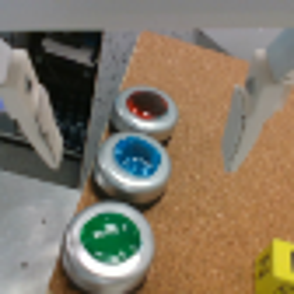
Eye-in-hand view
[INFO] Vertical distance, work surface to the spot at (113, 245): 3.9 cm
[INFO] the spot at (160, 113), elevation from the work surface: 4.0 cm
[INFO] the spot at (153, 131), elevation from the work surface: 3.4 cm
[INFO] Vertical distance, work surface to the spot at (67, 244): 3.3 cm
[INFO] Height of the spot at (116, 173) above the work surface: 3.9 cm
